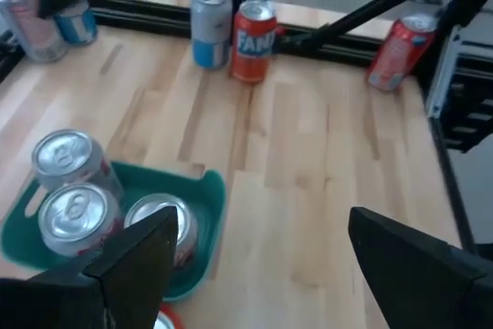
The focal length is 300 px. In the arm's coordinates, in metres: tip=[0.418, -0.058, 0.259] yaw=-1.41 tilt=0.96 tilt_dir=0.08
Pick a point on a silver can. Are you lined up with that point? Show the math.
Silver can: at (80, 215)
Where the gripper would land if lowered vertically: (223, 322)
Error right in the image ≈ -0.129 m
Error up in the image ≈ 0.062 m
Image right, in the arm's axes = (cos(yaw), sin(yaw)) = (cos(-1.41), sin(-1.41)) = (0.160, -0.987)
Image up, in the arm's axes = (-sin(yaw), cos(yaw)) = (0.987, 0.160)
Move = error right · image right + error up · image up = -0.129 · (0.160, -0.987) + 0.062 · (0.987, 0.160) = (0.041, 0.137) m
Target = tip + move = (0.418, -0.058) + (0.041, 0.137) = (0.459, 0.079) m
Length of the move = √(0.041² + 0.137²) = 0.143 m
Lined up (within 0.02 m)? 0.143 ≥ 0.02, so no
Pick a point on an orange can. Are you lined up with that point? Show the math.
Orange can: at (255, 21)
Where the gripper would land if lowered vertically: (223, 322)
Error right in the image ≈ 0.029 m
Error up in the image ≈ 0.370 m
Image right, in the arm's axes = (cos(yaw), sin(yaw)) = (cos(-1.41), sin(-1.41)) = (0.160, -0.987)
Image up, in the arm's axes = (-sin(yaw), cos(yaw)) = (0.987, 0.160)
Move = error right · image right + error up · image up = 0.029 · (0.160, -0.987) + 0.370 · (0.987, 0.160) = (0.370, 0.031) m
Target = tip + move = (0.418, -0.058) + (0.370, 0.031) = (0.788, -0.027) m
Length of the move = √(0.370² + 0.031²) = 0.371 m
Lined up (within 0.02 m)? 0.371 ≥ 0.02, so no
